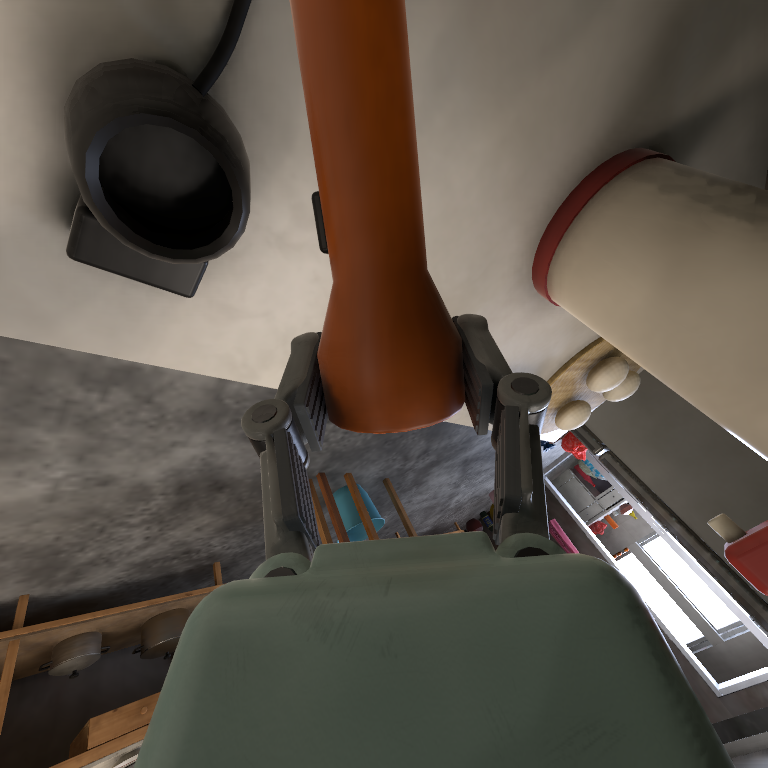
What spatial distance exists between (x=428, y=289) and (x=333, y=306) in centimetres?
3.2

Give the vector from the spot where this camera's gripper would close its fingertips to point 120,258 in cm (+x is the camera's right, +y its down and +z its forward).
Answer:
(-14.2, -5.9, 4.2)

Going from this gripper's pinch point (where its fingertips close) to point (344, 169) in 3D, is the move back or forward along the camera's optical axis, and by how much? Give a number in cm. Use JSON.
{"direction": "back", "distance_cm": 3.7}

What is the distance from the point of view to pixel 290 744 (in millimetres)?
39

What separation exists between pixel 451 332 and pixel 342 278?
4.0 centimetres

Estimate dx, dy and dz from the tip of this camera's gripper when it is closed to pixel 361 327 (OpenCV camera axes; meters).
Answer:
(-0.010, -0.010, -0.032)

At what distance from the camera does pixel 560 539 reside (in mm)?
4117

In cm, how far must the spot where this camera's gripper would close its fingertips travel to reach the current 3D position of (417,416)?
3.5

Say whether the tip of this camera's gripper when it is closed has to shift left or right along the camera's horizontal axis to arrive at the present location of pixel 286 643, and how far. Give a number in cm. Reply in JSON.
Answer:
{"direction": "left", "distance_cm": 1.6}

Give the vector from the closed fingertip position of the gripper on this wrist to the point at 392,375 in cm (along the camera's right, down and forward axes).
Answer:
(0.0, 0.5, -3.3)

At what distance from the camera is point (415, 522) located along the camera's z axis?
369.0 centimetres

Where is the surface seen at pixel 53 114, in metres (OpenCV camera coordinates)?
(-0.150, -0.123, 0.154)

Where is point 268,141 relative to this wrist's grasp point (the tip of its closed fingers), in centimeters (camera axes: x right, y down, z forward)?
(-6.9, -13.1, 5.7)

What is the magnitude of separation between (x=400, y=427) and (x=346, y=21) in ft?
0.37

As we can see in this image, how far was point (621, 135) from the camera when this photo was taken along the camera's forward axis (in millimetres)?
293

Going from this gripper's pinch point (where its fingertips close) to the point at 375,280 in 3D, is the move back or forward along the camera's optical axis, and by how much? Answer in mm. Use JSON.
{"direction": "back", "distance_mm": 31}

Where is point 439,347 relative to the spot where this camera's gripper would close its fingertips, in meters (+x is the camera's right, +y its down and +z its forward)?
(0.015, -0.004, -0.030)

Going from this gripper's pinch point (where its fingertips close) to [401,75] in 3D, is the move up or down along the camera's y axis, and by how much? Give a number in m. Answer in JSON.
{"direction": "up", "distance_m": 0.081}

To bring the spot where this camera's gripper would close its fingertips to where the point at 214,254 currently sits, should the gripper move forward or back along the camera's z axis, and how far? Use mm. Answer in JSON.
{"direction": "forward", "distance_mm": 42}

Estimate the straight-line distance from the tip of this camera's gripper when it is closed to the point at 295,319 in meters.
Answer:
0.17
